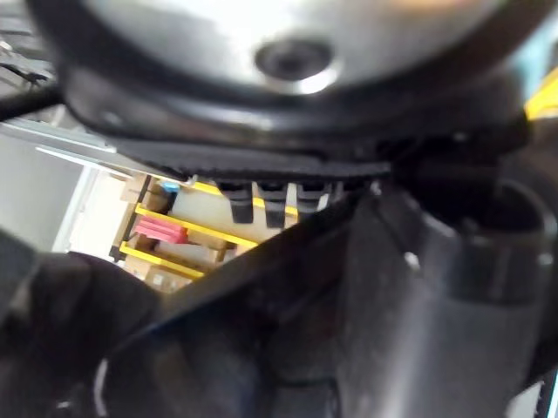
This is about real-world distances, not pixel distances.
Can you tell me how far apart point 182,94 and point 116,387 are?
88 millimetres

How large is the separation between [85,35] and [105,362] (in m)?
0.09

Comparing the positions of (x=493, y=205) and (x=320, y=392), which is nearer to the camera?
(x=493, y=205)

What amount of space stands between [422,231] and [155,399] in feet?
0.29

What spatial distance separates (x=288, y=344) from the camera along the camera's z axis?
7.9cm

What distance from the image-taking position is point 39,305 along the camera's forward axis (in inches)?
3.39

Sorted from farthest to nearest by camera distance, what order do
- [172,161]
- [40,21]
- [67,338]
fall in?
[67,338], [172,161], [40,21]

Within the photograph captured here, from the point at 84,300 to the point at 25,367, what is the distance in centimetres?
2.5

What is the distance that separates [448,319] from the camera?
4.5 cm

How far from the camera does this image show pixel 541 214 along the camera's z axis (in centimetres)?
4.1

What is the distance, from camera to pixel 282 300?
8.0cm

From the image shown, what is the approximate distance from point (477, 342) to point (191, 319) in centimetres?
7.3

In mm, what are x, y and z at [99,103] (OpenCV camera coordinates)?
(-36, -23, 50)

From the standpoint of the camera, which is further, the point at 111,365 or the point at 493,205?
the point at 111,365

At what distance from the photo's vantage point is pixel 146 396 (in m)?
0.08

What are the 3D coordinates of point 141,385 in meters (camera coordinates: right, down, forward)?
(-0.045, 0.049, 0.079)

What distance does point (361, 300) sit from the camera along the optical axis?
60 millimetres

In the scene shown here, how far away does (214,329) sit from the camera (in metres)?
0.08

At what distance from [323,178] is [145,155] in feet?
0.14

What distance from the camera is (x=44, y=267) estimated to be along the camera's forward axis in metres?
0.09

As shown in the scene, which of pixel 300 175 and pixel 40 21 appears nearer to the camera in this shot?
pixel 40 21

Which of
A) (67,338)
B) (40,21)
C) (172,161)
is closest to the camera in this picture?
(40,21)

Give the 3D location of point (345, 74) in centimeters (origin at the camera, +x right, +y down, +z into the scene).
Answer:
(0.9, -2.6, 4.5)
